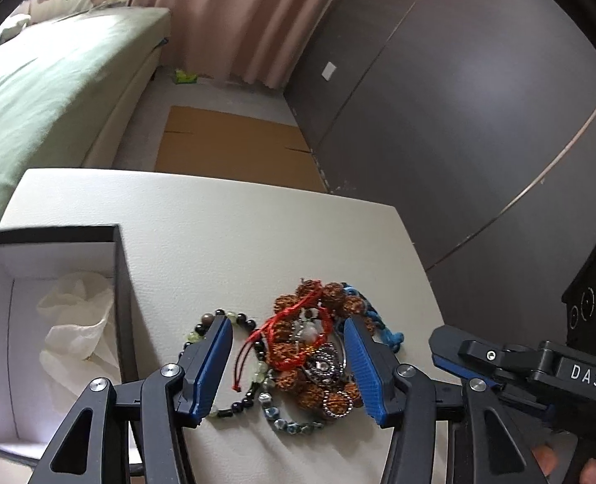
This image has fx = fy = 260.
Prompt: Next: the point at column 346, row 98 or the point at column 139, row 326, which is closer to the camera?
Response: the point at column 139, row 326

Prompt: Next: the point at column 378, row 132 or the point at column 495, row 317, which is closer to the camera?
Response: the point at column 495, row 317

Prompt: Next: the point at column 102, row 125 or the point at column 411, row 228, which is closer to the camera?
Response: the point at column 102, row 125

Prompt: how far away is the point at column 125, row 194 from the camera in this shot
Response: approx. 17.4 cm

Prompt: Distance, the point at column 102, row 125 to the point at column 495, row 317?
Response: approx. 97.7 cm

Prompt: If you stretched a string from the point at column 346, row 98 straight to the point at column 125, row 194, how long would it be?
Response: approx. 101.8 cm

